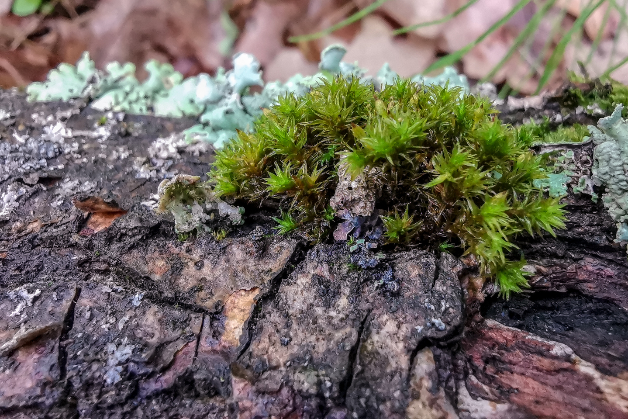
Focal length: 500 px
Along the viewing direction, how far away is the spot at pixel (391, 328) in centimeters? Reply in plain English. 4.8cm, roughly.
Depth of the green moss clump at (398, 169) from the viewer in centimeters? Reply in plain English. It's roughly 5.2cm from the lens.
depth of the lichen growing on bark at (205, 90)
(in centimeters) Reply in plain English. Somewhere near 7.6cm.
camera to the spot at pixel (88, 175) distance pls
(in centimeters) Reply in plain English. Its depth is about 6.6cm.
